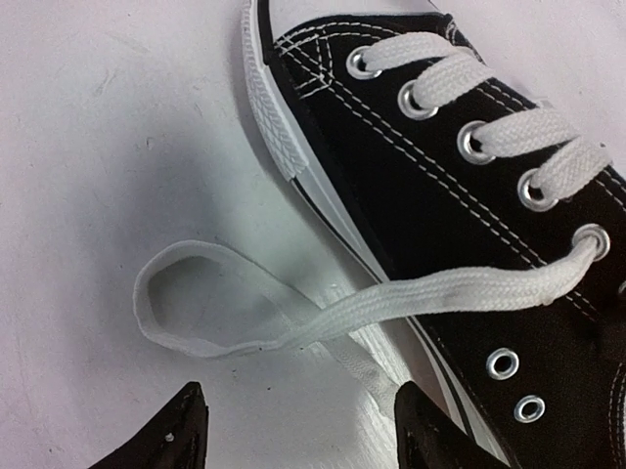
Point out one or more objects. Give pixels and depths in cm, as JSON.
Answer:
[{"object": "tabletop", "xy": [88, 147], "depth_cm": 11.4}]

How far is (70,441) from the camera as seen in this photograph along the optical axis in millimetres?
96

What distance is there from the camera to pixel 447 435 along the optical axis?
6.2cm

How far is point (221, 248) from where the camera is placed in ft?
0.374

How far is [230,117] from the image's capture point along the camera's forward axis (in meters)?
0.121

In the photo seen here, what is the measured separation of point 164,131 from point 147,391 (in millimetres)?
99

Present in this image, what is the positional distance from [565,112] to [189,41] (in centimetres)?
20.2

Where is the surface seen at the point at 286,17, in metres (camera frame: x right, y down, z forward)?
(-0.008, -0.096, 0.131)

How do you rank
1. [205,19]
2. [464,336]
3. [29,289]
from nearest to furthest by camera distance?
[464,336] < [29,289] < [205,19]

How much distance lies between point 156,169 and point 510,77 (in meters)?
0.175

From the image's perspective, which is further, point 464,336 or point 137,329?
point 137,329

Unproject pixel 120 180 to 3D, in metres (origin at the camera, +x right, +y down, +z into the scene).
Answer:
(-0.070, -0.019, 0.114)

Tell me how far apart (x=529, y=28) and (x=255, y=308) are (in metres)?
0.223

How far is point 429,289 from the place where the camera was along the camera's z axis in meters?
0.070

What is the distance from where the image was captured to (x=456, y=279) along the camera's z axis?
0.067 meters

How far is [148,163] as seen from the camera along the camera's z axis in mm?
116

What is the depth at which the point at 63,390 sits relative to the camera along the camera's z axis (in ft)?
0.325

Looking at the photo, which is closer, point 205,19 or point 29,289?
point 29,289
